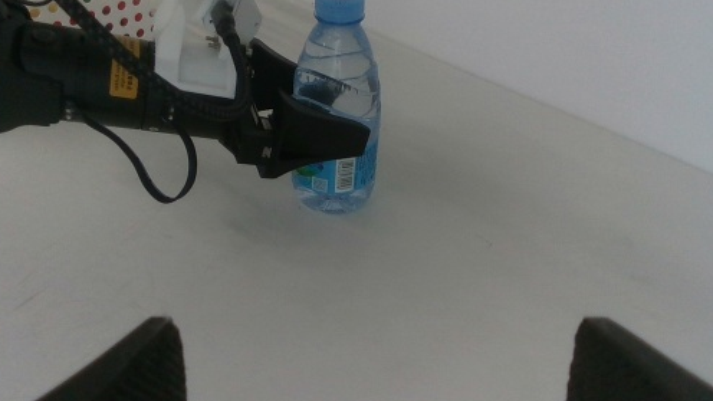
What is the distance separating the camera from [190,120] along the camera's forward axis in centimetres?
39.1

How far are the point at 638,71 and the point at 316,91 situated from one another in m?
0.312

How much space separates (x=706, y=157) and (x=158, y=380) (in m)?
0.575

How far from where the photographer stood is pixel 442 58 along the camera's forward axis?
2.294 ft

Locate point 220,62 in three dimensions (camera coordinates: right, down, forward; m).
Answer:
(-0.076, -0.078, 0.363)

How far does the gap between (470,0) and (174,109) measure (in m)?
0.371

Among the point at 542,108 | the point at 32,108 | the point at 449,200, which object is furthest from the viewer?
the point at 542,108

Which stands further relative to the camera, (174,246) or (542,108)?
(542,108)

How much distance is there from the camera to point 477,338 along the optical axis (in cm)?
41.1

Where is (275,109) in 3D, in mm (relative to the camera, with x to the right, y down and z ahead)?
(-51, -57, 406)

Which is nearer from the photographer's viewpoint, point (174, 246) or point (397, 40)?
point (174, 246)

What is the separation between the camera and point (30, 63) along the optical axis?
35.1 centimetres

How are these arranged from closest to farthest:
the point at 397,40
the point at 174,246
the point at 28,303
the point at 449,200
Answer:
the point at 28,303, the point at 174,246, the point at 449,200, the point at 397,40

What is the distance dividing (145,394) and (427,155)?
1.548 ft

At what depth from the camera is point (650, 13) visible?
1.767ft

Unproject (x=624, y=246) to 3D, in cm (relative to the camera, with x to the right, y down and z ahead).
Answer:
(19.6, 3.4, 48.3)

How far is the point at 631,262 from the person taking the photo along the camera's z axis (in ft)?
1.543

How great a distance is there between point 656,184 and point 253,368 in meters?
0.363

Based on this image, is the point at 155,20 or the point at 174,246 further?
the point at 174,246

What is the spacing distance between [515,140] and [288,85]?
0.236 meters

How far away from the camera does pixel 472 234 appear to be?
0.484 meters

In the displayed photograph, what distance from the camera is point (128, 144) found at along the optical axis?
0.546 metres

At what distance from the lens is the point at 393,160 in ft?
1.799
